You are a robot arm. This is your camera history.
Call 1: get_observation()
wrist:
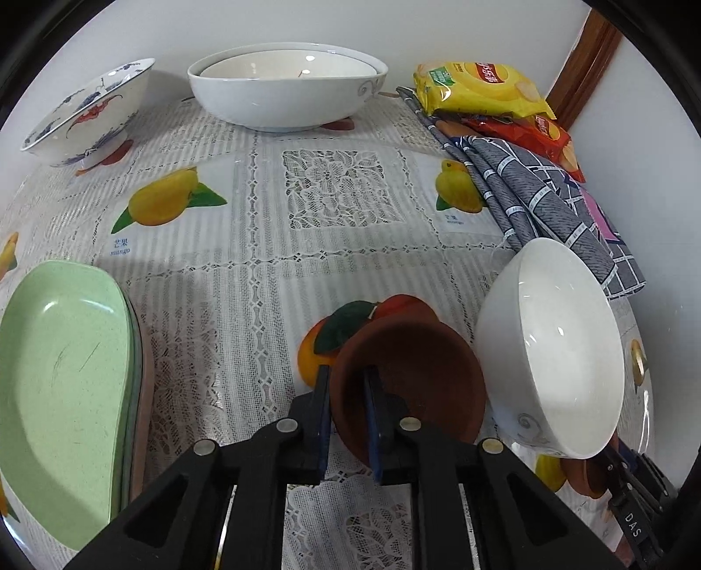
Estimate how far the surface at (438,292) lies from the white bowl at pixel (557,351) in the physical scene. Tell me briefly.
I'd say 10.1 centimetres.

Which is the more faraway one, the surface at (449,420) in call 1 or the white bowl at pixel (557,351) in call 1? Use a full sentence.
It would be the white bowl at pixel (557,351) in call 1.

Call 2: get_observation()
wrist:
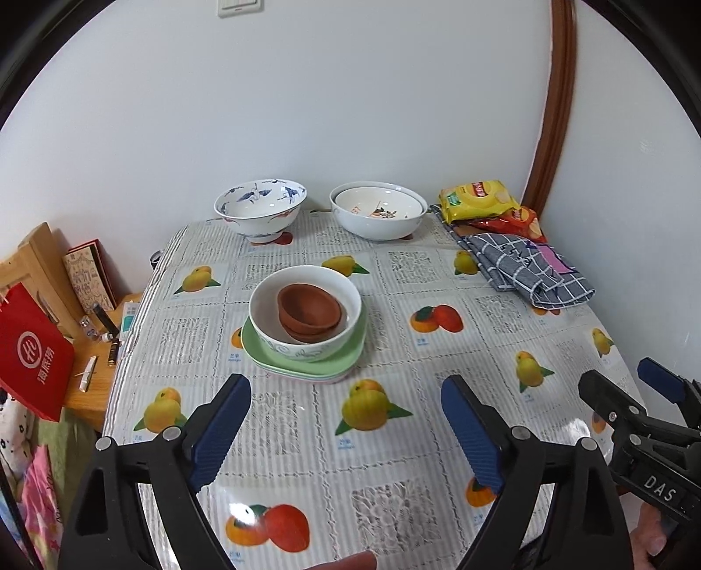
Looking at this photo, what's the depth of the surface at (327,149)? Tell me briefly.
52.4 centimetres, roughly.

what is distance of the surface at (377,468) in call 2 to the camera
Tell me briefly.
23.7 centimetres from the camera.

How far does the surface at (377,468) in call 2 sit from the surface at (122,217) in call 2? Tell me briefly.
Somewhere around 77.3 centimetres.

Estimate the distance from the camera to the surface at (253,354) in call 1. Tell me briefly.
12.7 centimetres, roughly.

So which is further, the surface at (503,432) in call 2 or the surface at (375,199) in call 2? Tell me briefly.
The surface at (375,199) in call 2 is more distant.

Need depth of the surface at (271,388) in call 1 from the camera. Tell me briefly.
Close to 12.2 centimetres.

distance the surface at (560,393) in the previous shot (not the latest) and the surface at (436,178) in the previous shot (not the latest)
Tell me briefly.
Roughly 20.9 centimetres in a straight line.

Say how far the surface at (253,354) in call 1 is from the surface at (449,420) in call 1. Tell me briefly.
I'd say 10.3 centimetres.

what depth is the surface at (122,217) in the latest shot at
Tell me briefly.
It's roughly 49.2 centimetres from the lens.

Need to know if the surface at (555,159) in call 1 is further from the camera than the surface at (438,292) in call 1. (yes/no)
yes

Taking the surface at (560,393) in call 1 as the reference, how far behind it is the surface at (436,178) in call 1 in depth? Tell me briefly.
6.3 centimetres more distance.

